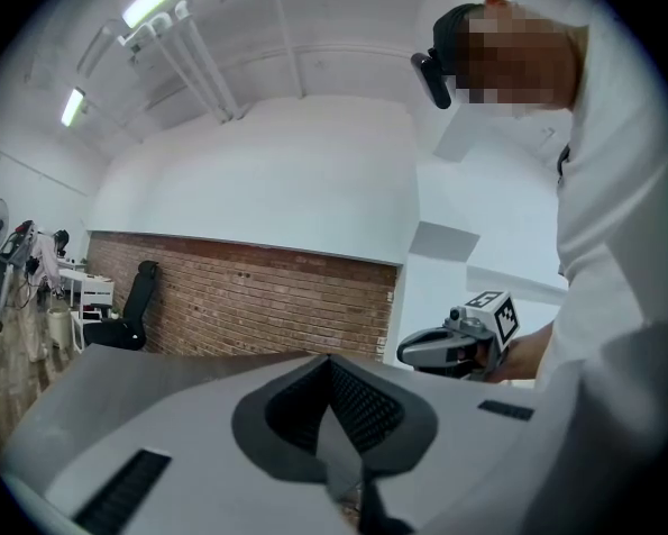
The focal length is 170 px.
- i need the depth for the brick wall at <246, 304>
Report lengths in centimetres. Format: JSON
- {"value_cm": 114.8}
- How far back from the lens is point <281, 152>? Report lengths in centimetres. Format: JSON
- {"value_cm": 116.8}
